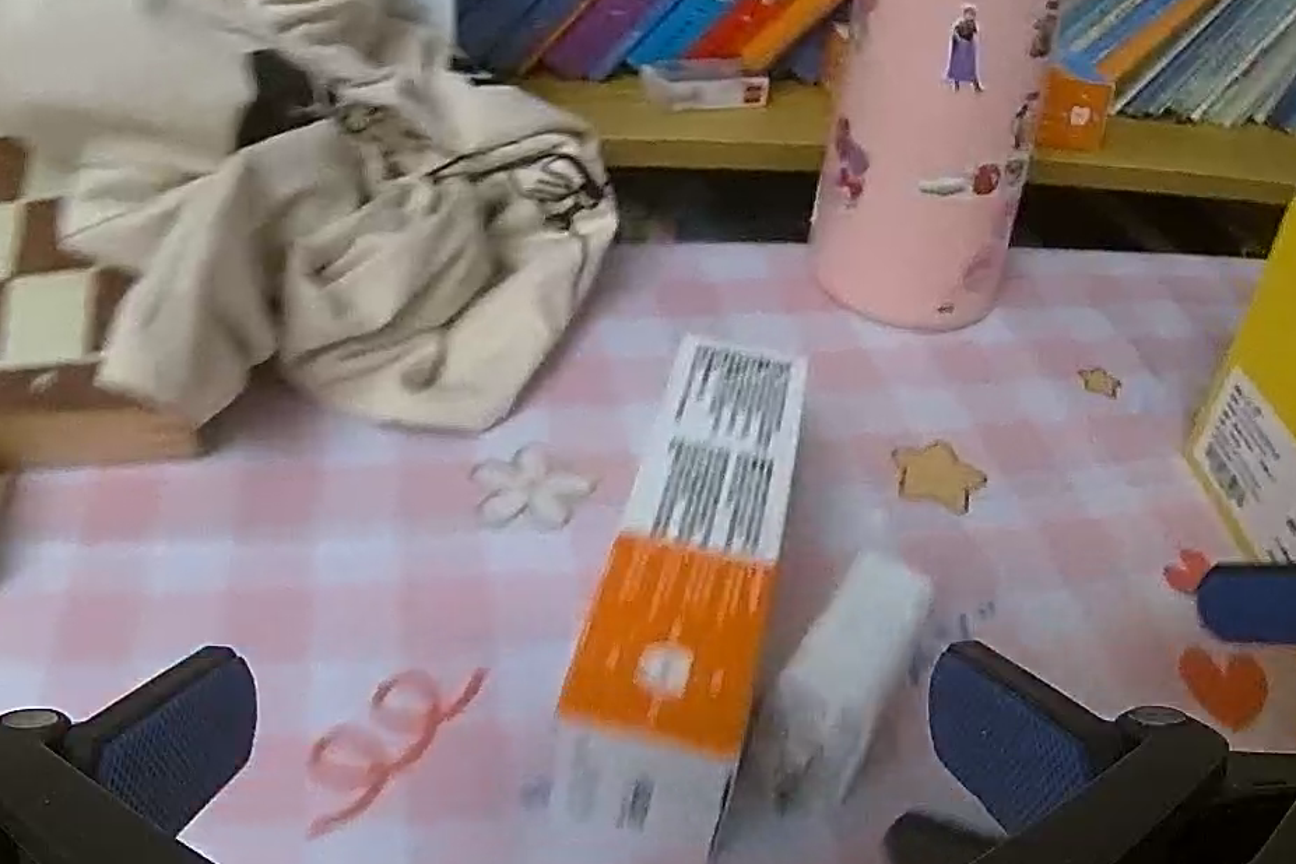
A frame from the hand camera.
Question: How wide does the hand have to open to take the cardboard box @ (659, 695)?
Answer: 3.9 centimeters

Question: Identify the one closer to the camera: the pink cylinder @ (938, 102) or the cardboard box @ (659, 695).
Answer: the cardboard box

